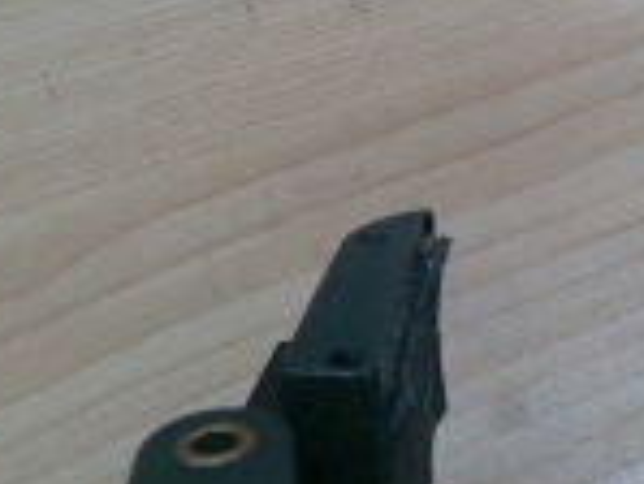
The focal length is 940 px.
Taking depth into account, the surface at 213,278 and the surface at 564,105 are 71 mm apart.
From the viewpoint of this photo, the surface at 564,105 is 173 mm away.
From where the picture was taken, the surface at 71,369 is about 168 mm away.
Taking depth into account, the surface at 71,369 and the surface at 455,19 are 98 mm apart.
